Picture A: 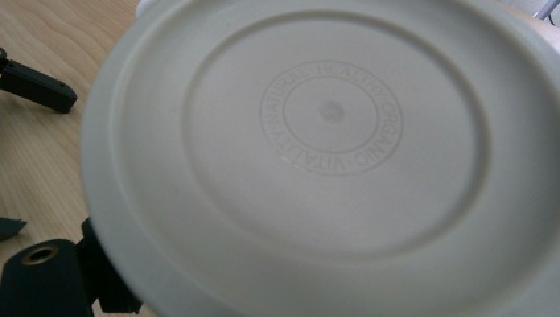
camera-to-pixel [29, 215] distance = 17 centimetres.
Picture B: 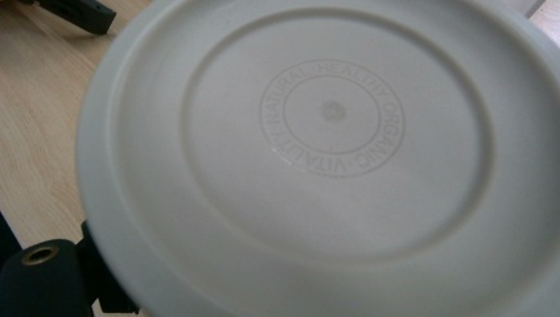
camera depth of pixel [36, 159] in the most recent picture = 16 centimetres.
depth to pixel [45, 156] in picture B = 17 centimetres.
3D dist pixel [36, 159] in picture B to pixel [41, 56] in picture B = 9 centimetres.
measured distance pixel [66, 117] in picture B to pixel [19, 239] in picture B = 8 centimetres.
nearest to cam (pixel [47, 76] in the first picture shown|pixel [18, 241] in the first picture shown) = Pixel [18, 241] in the first picture shown.
